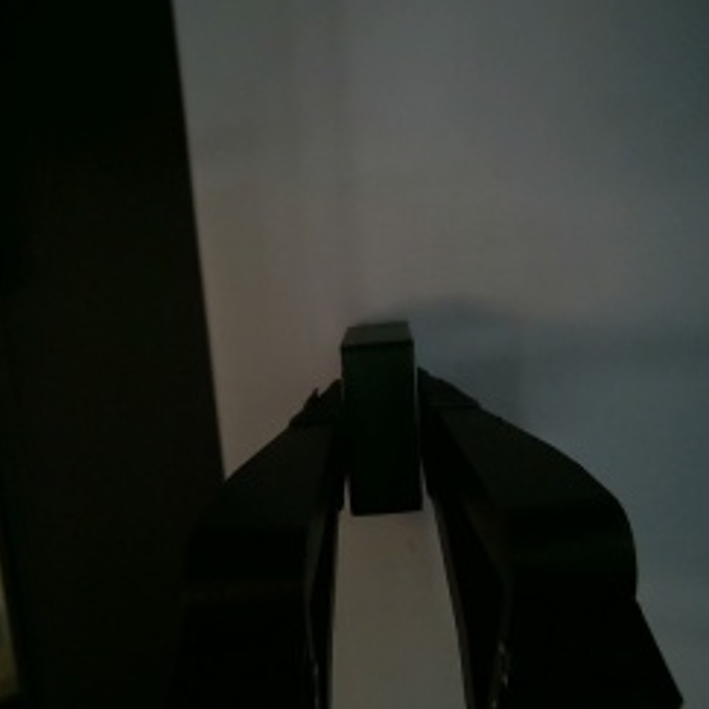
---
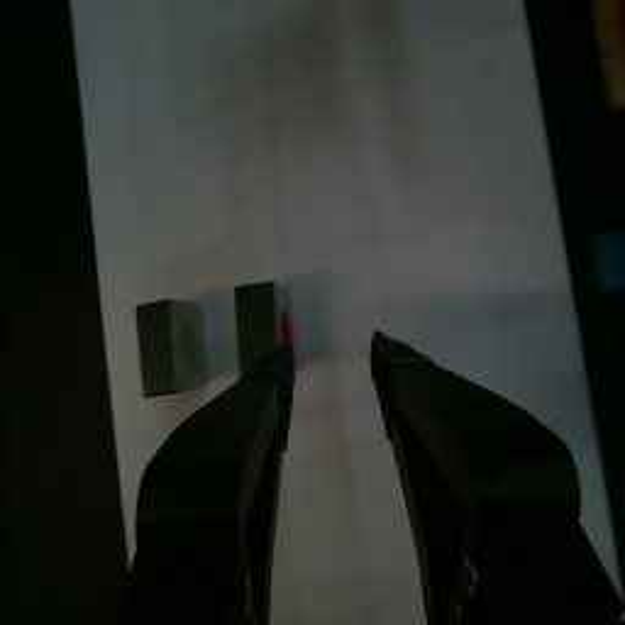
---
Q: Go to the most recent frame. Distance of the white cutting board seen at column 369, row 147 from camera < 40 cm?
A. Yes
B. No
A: A. Yes
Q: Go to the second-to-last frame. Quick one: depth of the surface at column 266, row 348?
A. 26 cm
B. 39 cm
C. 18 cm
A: C. 18 cm
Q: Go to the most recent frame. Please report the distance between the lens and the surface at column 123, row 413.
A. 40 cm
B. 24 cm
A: B. 24 cm
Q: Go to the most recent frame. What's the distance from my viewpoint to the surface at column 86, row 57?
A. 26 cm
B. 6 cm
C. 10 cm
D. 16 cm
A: A. 26 cm
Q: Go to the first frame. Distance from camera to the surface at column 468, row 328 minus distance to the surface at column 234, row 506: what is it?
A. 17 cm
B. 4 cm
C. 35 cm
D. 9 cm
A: D. 9 cm
